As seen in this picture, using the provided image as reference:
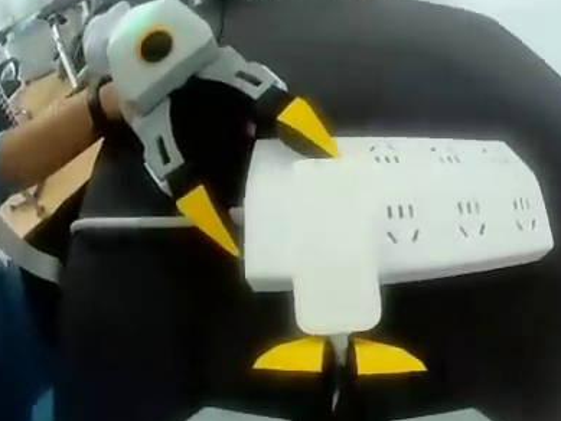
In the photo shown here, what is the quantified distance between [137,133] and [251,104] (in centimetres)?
8.4

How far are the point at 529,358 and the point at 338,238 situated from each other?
0.494 ft

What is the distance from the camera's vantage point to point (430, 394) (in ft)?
0.217

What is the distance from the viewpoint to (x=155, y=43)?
156mm

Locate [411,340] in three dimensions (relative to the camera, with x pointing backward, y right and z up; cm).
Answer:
(-14.6, 6.9, -7.4)

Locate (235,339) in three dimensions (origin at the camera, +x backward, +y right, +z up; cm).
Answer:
(-15.9, -2.7, -7.1)

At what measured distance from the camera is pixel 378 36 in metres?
0.364

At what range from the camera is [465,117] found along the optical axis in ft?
0.829

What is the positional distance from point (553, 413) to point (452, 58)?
419mm

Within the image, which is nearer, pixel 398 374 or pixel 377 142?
pixel 398 374

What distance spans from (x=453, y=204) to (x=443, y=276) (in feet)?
0.143

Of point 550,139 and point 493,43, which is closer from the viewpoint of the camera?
point 550,139

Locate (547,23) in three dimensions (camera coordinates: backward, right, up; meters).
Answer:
(-0.330, 0.489, 0.368)

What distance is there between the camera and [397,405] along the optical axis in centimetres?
6.4

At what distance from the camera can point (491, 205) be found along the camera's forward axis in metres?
0.154

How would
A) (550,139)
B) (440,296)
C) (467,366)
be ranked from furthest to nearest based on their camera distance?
1. (550,139)
2. (440,296)
3. (467,366)

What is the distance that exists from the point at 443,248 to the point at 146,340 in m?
0.181

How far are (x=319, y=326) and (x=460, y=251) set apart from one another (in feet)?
0.325

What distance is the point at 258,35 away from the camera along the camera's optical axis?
37.7 centimetres

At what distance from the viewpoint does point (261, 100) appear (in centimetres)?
17.9

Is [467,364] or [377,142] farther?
[377,142]

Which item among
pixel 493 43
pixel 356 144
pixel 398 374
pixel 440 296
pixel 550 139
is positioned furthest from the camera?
pixel 493 43

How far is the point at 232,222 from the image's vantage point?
18.2 centimetres
